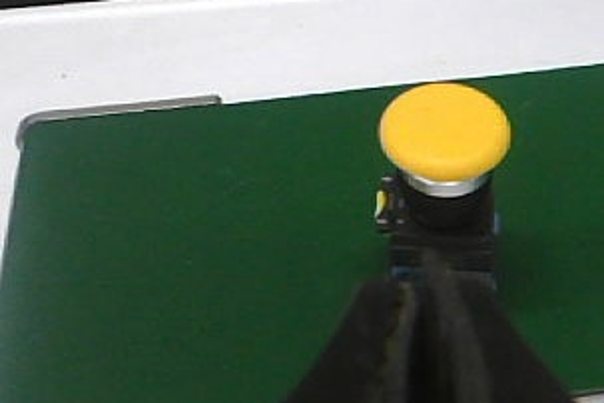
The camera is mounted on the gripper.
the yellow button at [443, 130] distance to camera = 29.5 cm
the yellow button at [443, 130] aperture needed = 3.9 cm
